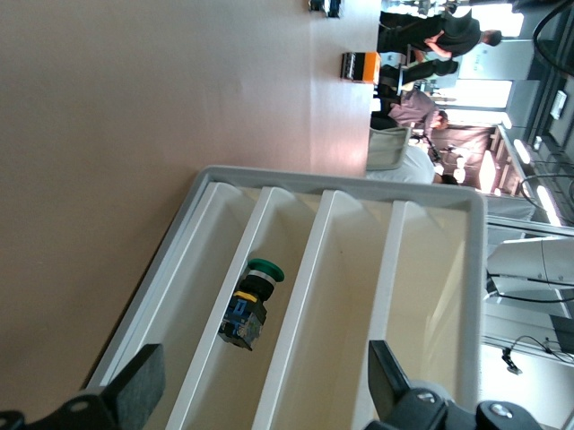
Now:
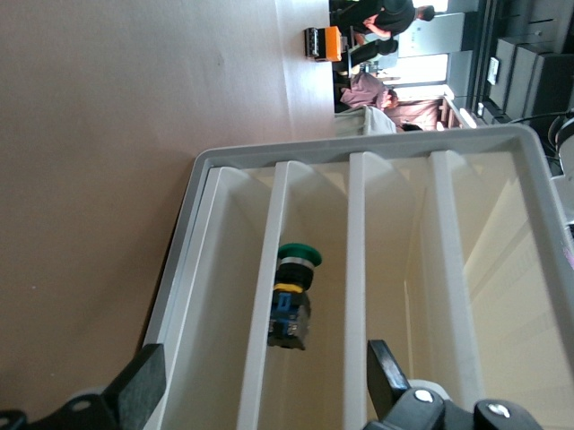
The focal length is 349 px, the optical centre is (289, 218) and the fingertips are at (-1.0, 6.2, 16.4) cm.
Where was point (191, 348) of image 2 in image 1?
[162, 330]
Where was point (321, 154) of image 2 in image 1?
[302, 186]
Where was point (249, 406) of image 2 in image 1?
[188, 389]
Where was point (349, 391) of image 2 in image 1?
[266, 392]
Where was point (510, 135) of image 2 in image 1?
[464, 198]
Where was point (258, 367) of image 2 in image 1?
[204, 358]
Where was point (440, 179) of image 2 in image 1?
[392, 226]
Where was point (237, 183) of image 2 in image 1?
[231, 197]
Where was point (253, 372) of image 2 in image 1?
[199, 361]
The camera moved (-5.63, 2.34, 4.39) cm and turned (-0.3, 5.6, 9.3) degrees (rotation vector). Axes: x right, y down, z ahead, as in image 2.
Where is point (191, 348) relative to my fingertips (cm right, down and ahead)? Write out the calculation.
Same point in image 1: (162, 330)
Lens distortion: small
With the camera's turn undone = (162, 330) rotated by (0.3, -5.6, -9.3) degrees = (143, 355)
Parallax in x = 143 − 191 = -48 px
Pixels from centre = 143 − 289 = -146 px
Depth = (focal length × move right − pixels from centre × move ahead) / parallax = (349 × (-5.63) − (-146) × 4.39) / (-48) = (-1964.87 − (-640.94)) / (-48) = -1323.93 / (-48) = 27.6 cm
Right of the camera = (x − centre x) × depth / focal length = (191 − 289) × 27.6 / 349 = -7.8 cm
Down from the camera = (y − centre y) × depth / focal length = (348 − 218) × 27.6 / 349 = 10.3 cm
Offset = (right, down, depth) − fingertips = (-7.8, 10.3, 27.6) − (-1.0, 6.2, 16.4) = (-6.8, 4.1, 11.2) cm
Is that point where the fingertips would close? no
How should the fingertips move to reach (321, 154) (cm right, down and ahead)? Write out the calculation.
Same point in image 1: (302, 186)
Lens distortion: small
With the camera's turn undone = (302, 186) rotated by (0.3, -5.6, -9.3) degrees = (262, 185)
Parallax in x = 262 − 321 = -59 px
Pixels from centre = 262 − 289 = -27 px
Depth = (focal length × move right − pixels from centre × move ahead) / parallax = (349 × (-5.63) − (-27) × 4.39) / (-59) = (-1964.87 − (-118.53)) / (-59) = -1846.34 / (-59) = 31.3 cm
Right of the camera = (x − centre x) × depth / focal length = (321 − 289) × 31.3 / 349 = 2.9 cm
Down from the camera = (y − centre y) × depth / focal length = (154 − 218) × 31.3 / 349 = -5.7 cm
Offset = (right, down, depth) − fingertips = (2.9, -5.7, 31.3) − (-1.0, 6.2, 16.4) = (3.9, -11.9, 14.9) cm
Is that point where the fingertips would close? no
